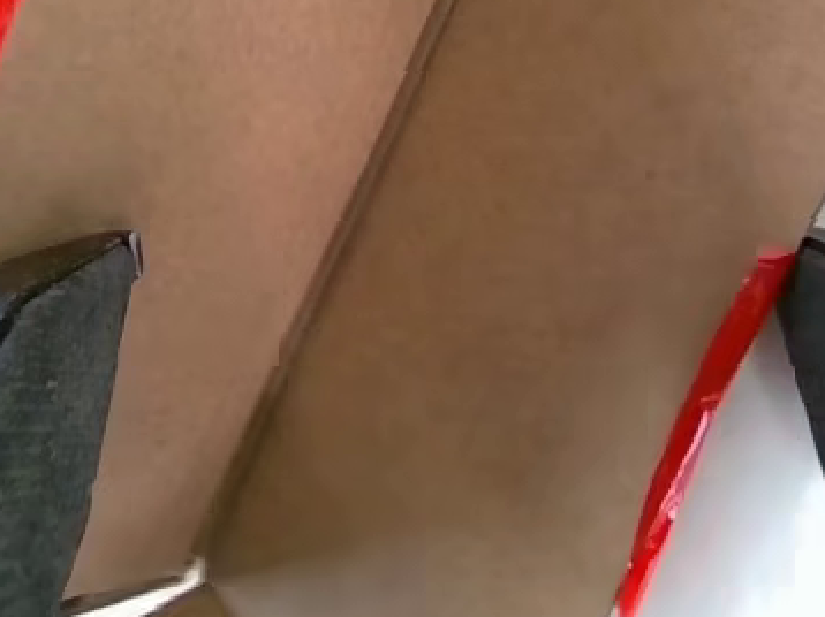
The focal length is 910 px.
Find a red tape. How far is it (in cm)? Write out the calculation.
Location: (757, 298)
Endpoints: (617, 602), (773, 253)
Size in the image = √((773 - 617)² + (602 - 253)²) = 382 px
Actual size ≈ 4.0 cm
Depth = focal length × actual size / size in the image = 910 × 4.0 / 382 = 9.5 cm
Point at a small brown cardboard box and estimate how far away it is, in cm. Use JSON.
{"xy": [464, 10], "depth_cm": 12.6}
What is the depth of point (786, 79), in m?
0.10
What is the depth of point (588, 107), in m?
0.11
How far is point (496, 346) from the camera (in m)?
0.11
